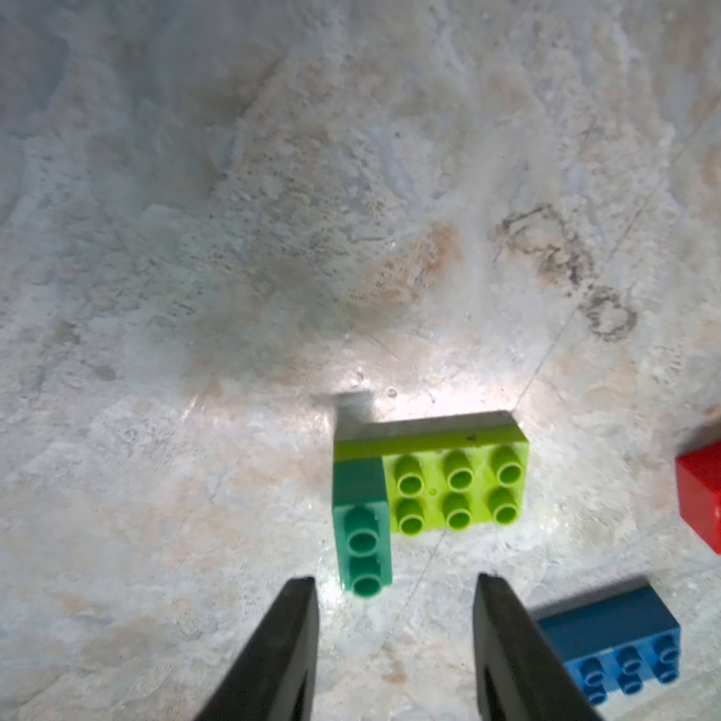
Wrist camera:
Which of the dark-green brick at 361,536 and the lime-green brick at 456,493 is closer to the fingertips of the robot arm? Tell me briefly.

Nearer: the dark-green brick

